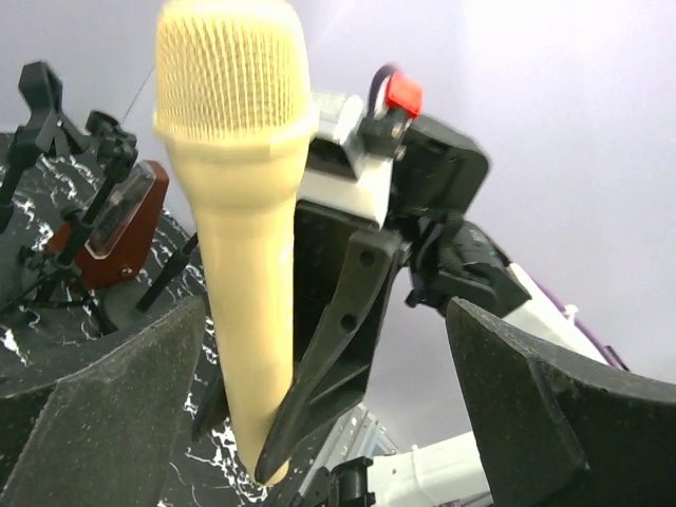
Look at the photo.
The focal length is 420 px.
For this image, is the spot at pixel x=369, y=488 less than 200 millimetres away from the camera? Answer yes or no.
No.
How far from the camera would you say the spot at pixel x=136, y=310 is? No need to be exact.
About 601 millimetres.
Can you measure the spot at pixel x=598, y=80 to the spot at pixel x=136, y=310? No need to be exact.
About 721 millimetres.
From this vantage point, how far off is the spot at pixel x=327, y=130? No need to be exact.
About 177 millimetres.
